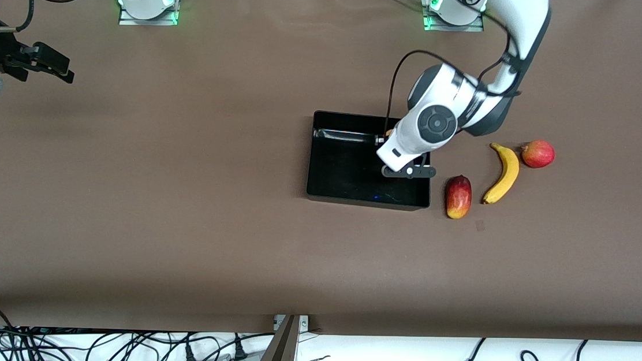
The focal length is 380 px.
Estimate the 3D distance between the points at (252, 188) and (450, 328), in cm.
63.5
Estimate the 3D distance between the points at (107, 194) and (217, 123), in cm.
37.2
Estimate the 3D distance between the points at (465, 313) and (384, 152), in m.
0.506
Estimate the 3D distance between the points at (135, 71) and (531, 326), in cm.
134.0
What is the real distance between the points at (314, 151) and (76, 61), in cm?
82.2
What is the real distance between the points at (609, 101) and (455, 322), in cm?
84.5
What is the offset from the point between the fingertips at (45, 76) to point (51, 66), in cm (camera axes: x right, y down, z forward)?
5.8, -0.1, -7.3
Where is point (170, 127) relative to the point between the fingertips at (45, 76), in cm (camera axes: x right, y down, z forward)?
7.1, 6.1, 45.5
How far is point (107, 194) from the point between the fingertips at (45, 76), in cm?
47.0
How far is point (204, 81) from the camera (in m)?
1.187
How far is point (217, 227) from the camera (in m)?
1.043
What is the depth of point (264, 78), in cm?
119.3
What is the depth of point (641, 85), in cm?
119.2
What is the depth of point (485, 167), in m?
1.101
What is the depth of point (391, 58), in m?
1.215
